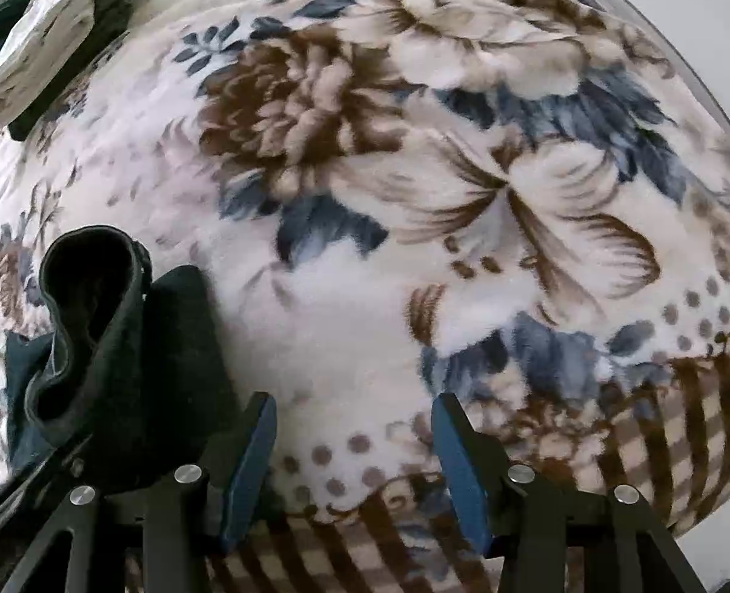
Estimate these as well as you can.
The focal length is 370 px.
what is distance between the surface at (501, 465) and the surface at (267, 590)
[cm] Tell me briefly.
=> I get 20.2 cm.
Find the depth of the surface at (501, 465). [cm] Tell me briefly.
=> Estimated at 7.8 cm.
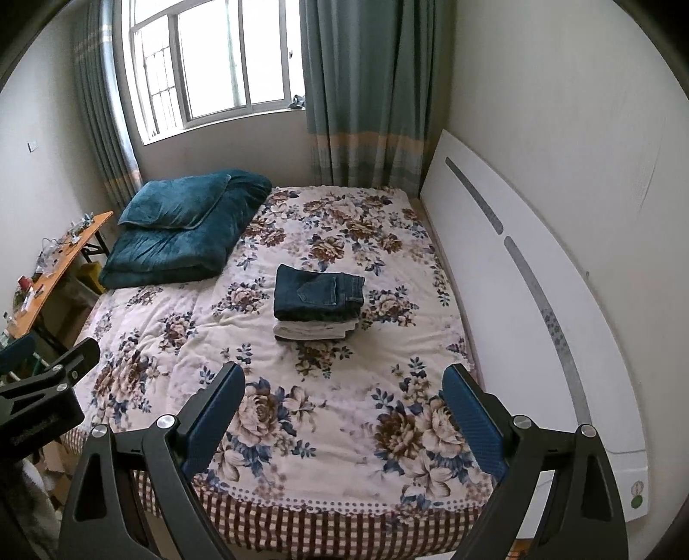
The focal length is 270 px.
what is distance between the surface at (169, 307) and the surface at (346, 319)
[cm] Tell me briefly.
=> I get 76.8 cm.
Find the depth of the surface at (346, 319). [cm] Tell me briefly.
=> Estimated at 79.4 cm.
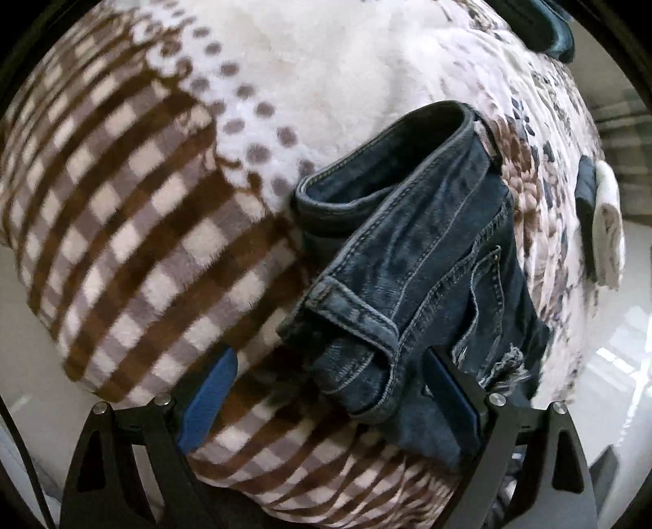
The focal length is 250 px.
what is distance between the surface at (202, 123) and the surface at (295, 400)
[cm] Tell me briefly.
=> I get 16.3 cm.
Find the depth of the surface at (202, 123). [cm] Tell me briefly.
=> Estimated at 9.8 cm.
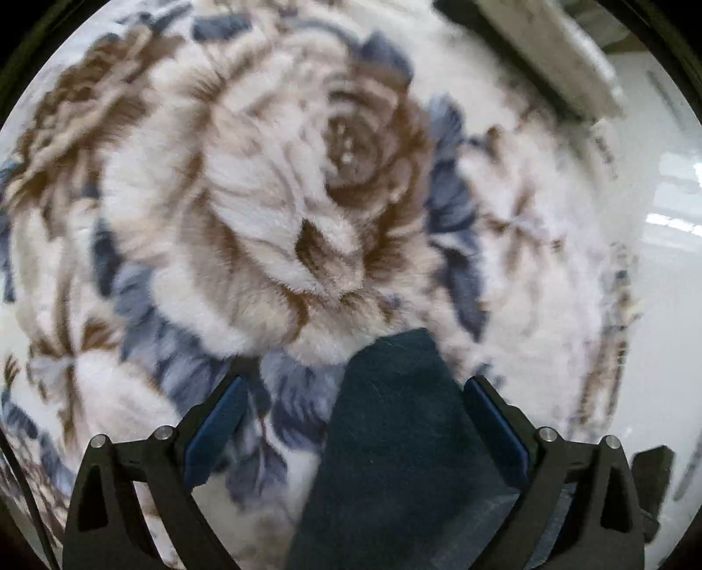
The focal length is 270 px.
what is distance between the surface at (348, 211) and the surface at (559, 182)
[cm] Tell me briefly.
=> I get 23.5 cm.
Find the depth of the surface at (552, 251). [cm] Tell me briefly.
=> Estimated at 18.0 cm.
